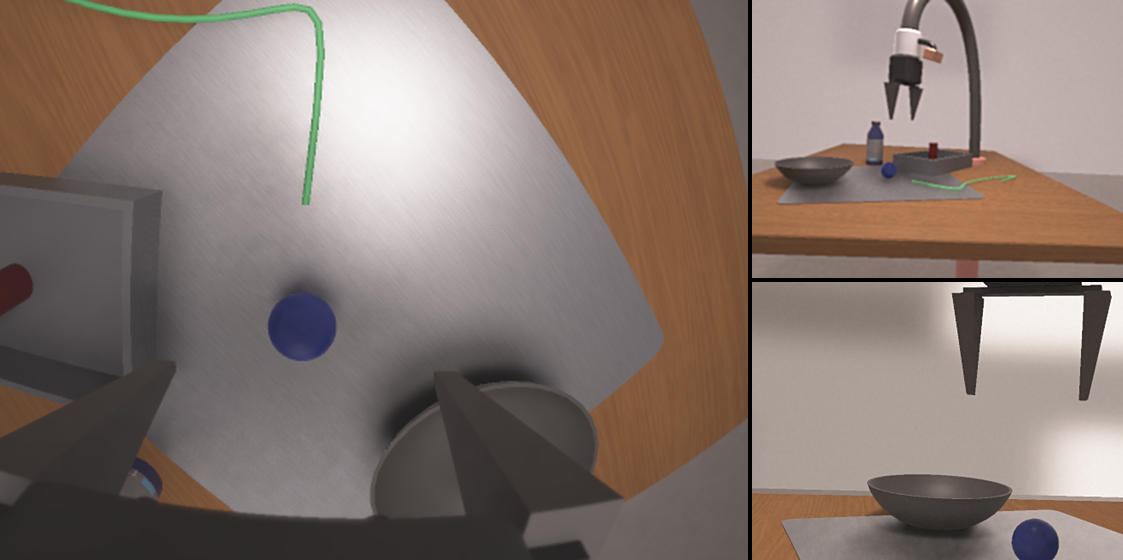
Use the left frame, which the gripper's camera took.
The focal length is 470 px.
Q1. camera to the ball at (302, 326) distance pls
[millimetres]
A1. About 268 mm.

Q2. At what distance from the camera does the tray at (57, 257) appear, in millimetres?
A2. About 281 mm.

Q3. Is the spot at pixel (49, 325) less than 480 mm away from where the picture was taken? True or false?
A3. True.

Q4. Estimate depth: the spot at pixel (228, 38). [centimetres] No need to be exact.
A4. About 25 cm.

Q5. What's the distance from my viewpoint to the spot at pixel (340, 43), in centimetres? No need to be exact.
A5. About 26 cm.

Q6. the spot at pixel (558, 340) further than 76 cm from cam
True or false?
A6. False.

